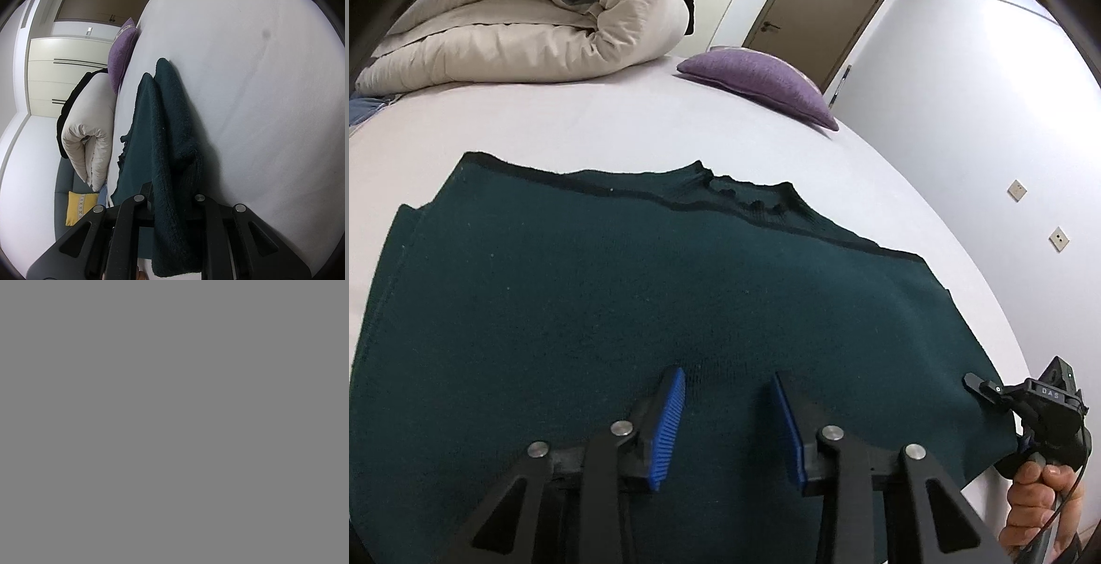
Input: I want to know how far the spot at column 54, row 113 is from the camera.
Output: 1.86 m.
Input: I want to know how far the yellow cushion at pixel column 79, row 207 is from the camera.
Output: 1.07 m.
Input: I want to know how far the spot at column 57, row 105 is from the camera.
Output: 1.78 m.
Input: I want to know how far the grey sofa at pixel column 64, row 178 is from the camera.
Output: 1.33 m.
Input: I want to know how far the spot at column 86, row 45 is from the camera.
Output: 1.38 m.
Input: I want to know how far the spot at column 59, row 192 is from the camera.
Output: 1.20 m.
Input: Can you tell how far the spot at column 77, row 82 is from the camera?
Output: 1.70 m.
Input: I'd like the distance from the camera to the spot at column 119, row 243.
Output: 0.04 m.
